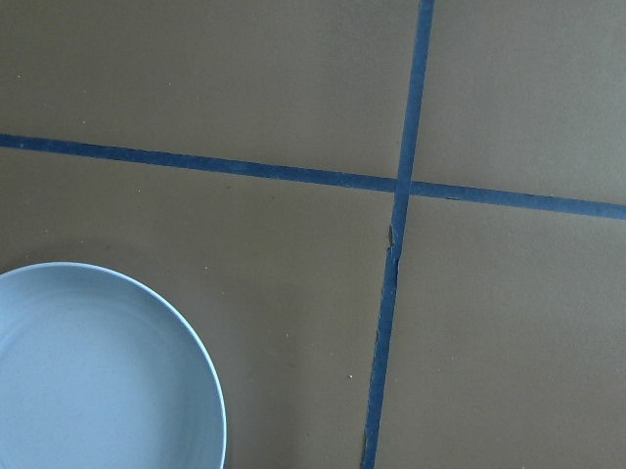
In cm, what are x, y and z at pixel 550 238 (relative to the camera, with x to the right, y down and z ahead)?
(16.8, 0.4, 32.2)

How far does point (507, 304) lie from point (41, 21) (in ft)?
1.331

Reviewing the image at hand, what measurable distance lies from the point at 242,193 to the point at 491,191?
180mm

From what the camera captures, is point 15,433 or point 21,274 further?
point 15,433

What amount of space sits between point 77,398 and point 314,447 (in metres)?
0.180

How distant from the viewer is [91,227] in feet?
1.117

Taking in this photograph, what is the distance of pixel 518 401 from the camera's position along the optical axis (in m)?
0.323

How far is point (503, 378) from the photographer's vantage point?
12.74 inches

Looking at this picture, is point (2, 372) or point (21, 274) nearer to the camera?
point (21, 274)

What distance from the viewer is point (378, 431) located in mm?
328

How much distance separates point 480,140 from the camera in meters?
0.325

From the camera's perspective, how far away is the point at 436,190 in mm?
326

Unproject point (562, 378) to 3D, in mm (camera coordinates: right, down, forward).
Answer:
(177, 104, 321)

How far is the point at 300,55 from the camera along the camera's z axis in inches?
13.05

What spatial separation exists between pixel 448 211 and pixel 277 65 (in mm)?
164

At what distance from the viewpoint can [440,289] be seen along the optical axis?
0.326m

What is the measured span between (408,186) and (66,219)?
257mm

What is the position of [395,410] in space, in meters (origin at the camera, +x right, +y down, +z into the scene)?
(0.059, 0.129, 0.327)

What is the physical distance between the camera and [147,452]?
13.14 inches

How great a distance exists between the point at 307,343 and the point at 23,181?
24.7 cm
